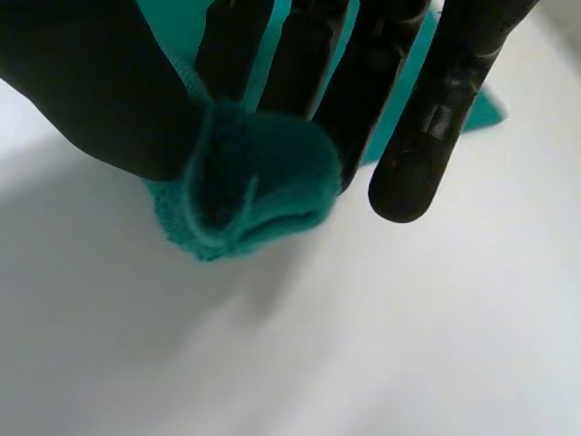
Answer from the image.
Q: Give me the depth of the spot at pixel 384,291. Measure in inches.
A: About 12.6 inches
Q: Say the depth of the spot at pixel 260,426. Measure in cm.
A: About 25.5 centimetres
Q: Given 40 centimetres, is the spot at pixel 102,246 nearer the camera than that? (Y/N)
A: Y
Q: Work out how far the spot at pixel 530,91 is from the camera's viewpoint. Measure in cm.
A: About 49.3 centimetres
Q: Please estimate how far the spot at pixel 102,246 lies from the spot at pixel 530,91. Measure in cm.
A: About 44.1 centimetres
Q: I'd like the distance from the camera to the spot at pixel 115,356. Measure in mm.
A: About 232 millimetres
